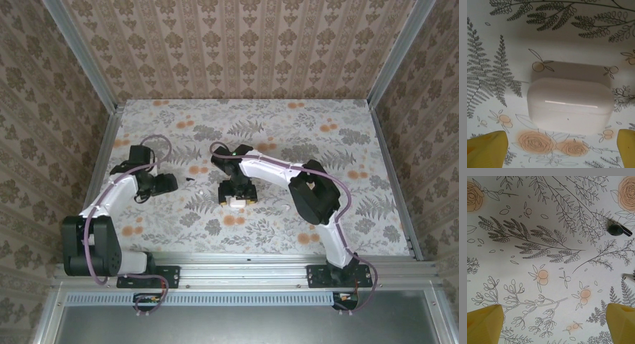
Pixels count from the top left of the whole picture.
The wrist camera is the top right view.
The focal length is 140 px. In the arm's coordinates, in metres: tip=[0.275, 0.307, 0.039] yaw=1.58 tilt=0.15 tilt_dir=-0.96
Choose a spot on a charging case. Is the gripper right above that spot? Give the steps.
Charging case: at (570, 105)
Where the gripper would land: (563, 131)
Error right in the image: about 0.005 m
Error up in the image: about 0.024 m
Image right, in the arm's axes = (cos(yaw), sin(yaw)) = (cos(1.58), sin(1.58)) = (-0.009, 1.000)
Image up, in the arm's axes = (-sin(yaw), cos(yaw)) = (-1.000, -0.009)
Move = error right * image right + error up * image up = 0.005 * (-0.009, 1.000) + 0.024 * (-1.000, -0.009) = (-0.024, 0.005) m
New position = tip + move = (0.275, 0.307) + (-0.024, 0.005) = (0.251, 0.312) m
Distance to move = sqrt((-0.024)^2 + 0.005^2) = 0.025 m
Lined up (within 0.02 m)? 0.025 >= 0.02, so no
